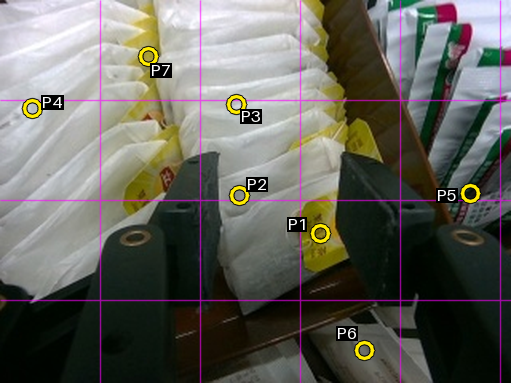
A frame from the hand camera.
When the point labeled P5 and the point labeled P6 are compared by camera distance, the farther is the point labeled P5.
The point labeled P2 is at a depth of 4.3 inches.
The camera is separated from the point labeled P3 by 4.3 inches.
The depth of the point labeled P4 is 3.9 inches.
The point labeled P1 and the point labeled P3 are 2.0 inches apart.
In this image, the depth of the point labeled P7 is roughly 4.6 inches.
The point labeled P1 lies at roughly 4.6 inches from the camera.
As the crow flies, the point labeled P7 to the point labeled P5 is 4.7 inches.
